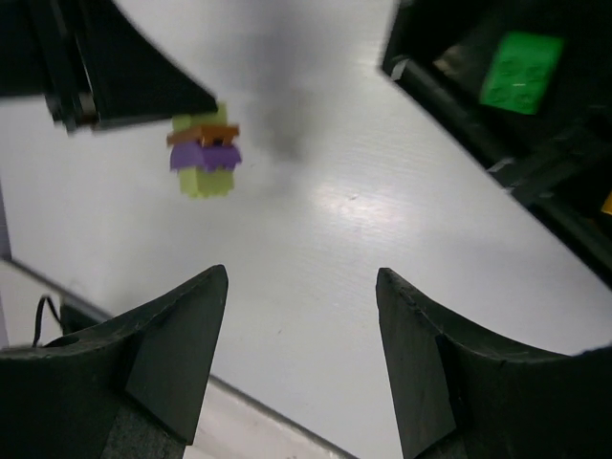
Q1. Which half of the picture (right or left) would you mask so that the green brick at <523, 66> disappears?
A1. Right.

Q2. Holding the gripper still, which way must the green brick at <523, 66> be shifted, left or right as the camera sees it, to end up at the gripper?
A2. Left.

